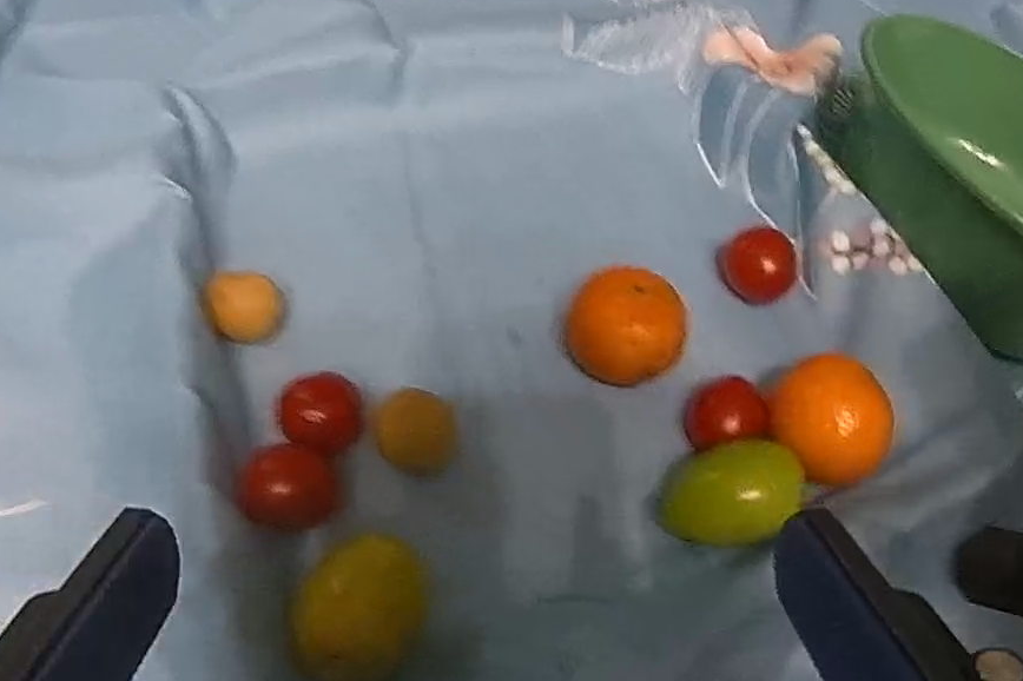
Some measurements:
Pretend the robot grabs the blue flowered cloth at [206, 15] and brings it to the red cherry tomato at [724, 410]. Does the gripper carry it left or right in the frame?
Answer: Right.
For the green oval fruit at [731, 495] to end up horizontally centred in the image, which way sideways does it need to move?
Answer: Left.
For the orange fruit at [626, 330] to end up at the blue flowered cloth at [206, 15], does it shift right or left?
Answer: Left.
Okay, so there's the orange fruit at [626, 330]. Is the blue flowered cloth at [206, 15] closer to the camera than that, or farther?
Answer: Farther.
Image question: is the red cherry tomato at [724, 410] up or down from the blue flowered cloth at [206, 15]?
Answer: Down.
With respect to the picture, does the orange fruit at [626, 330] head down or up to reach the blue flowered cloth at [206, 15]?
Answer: Up.
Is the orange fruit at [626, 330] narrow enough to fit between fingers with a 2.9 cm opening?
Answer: Nope.
